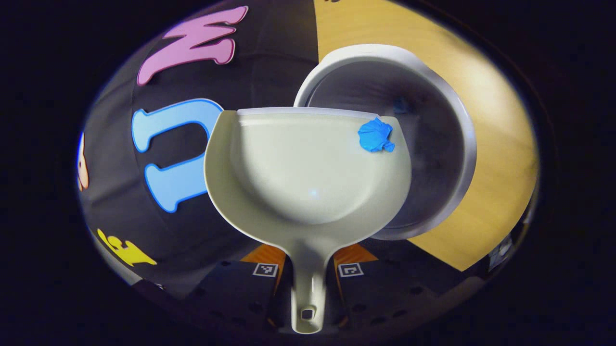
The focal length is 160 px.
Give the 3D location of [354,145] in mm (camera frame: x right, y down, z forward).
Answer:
(45, -33, 141)

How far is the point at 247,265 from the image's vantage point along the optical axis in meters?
0.073

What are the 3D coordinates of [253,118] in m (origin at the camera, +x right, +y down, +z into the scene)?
(-0.055, -0.066, 0.139)

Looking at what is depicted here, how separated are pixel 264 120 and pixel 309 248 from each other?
0.449 feet

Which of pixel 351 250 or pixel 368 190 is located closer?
pixel 351 250

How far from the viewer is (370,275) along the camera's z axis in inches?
2.40

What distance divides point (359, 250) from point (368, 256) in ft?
0.041

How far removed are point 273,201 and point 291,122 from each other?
87 millimetres

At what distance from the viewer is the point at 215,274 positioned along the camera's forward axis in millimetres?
56

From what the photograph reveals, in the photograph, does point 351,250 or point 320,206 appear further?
point 320,206

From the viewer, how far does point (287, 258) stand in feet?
0.307

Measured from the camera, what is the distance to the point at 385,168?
5.25 inches

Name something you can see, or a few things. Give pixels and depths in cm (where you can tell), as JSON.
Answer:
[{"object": "paler blue wad", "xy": [374, 136]}, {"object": "white dustpan", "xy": [298, 173], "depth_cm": 14.0}, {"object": "open garbage bin", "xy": [459, 129]}]

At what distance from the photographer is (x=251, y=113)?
0.454 ft

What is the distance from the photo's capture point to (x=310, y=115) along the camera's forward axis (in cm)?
13.9

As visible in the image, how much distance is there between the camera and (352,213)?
0.439 ft

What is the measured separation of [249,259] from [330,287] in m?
0.059
